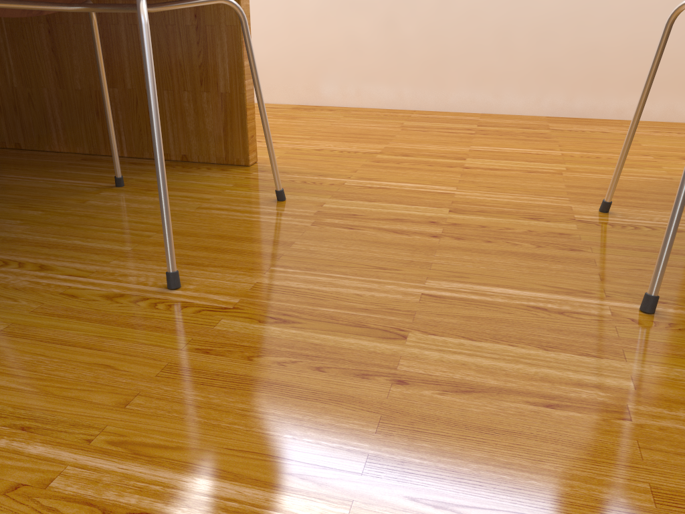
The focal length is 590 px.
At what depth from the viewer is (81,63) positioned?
4.66ft

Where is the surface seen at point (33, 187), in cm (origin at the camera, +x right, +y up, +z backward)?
(-65, 15, -124)

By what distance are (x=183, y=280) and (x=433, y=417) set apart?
1.39 feet

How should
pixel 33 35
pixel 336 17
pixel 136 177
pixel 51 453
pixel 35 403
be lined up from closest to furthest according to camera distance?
1. pixel 51 453
2. pixel 35 403
3. pixel 136 177
4. pixel 33 35
5. pixel 336 17

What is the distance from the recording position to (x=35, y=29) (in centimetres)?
142

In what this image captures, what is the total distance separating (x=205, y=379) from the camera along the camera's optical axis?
1.97ft

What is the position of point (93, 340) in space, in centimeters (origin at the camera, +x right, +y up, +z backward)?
(-28, -9, -67)

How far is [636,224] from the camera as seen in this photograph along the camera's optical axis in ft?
3.42

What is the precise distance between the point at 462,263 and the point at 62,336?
0.54 m

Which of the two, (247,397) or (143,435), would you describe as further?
(247,397)

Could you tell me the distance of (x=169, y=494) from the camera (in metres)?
0.46

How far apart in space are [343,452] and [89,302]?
43 centimetres

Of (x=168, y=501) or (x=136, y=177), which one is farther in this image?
(x=136, y=177)

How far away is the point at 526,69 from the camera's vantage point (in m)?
2.04

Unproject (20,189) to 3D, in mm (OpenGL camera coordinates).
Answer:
(-665, 140, -1225)

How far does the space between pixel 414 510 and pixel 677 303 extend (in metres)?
0.51

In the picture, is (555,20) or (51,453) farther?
(555,20)

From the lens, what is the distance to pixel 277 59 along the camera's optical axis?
2.26m

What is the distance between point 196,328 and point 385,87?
1.69 meters

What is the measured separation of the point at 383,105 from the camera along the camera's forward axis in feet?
7.28

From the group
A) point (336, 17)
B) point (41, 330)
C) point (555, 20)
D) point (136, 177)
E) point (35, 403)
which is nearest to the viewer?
point (35, 403)

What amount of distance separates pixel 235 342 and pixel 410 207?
0.55m

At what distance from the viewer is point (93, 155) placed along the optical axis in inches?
59.2
